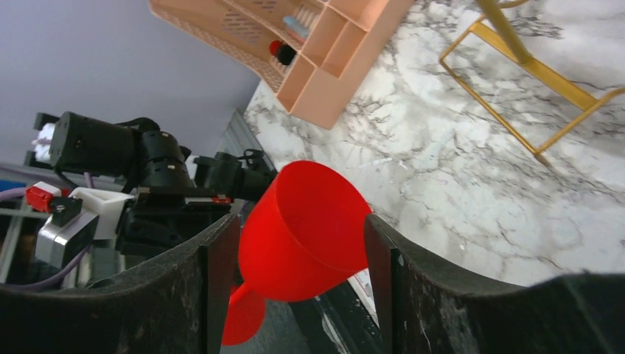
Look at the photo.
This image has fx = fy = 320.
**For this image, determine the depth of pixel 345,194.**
Approx. 23.0 centimeters.

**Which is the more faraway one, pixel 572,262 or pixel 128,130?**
Pixel 128,130.

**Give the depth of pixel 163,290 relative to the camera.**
Approx. 7.4 centimeters.

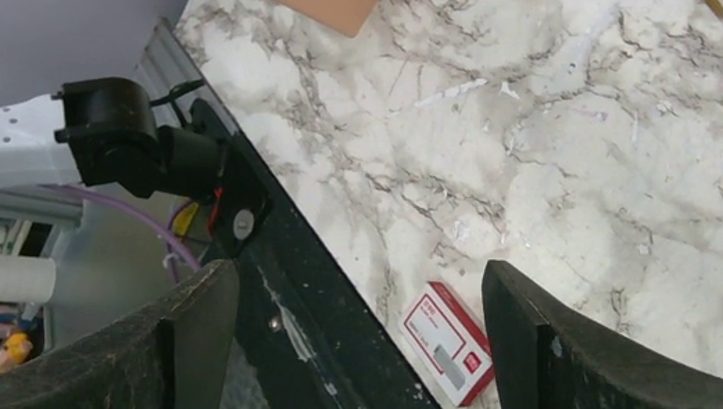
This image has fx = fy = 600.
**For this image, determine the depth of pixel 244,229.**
Approx. 54.4 centimeters.

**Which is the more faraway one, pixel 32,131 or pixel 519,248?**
Pixel 32,131.

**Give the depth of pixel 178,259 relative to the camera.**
Approx. 63.4 centimeters.

